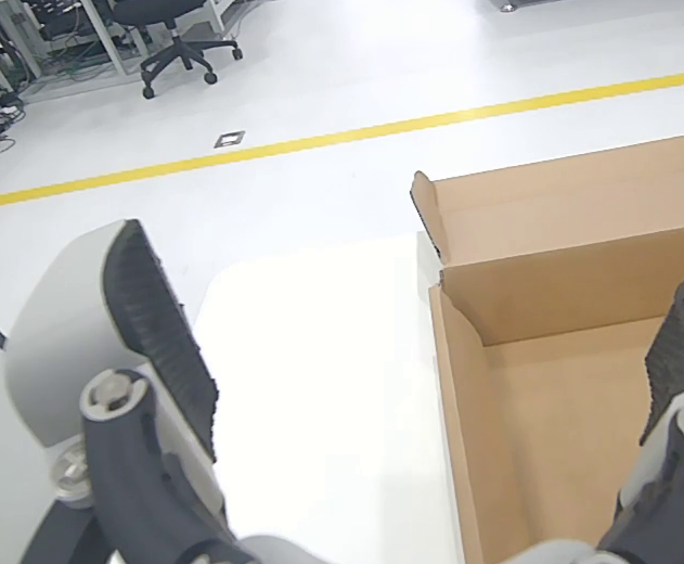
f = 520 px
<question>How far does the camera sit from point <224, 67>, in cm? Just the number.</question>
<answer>300.4</answer>
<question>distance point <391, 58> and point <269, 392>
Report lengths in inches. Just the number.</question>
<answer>99.2</answer>
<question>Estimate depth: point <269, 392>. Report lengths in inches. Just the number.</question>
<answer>15.7</answer>
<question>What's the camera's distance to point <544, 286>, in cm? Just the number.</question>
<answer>34.0</answer>
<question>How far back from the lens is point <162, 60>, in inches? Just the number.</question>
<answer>118.5</answer>
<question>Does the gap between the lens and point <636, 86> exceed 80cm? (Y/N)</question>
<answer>Y</answer>
